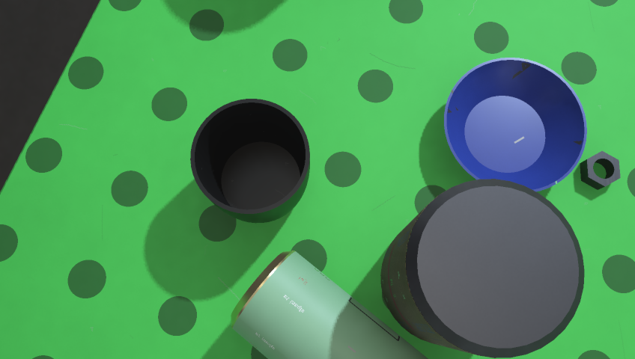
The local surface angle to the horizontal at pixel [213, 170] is 83°.
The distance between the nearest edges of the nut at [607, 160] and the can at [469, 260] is 2.7 inches.
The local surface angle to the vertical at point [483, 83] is 39°.
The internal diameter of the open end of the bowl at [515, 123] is 3.2 inches.
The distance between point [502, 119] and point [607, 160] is 2.6 inches.
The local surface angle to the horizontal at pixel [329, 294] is 48°.
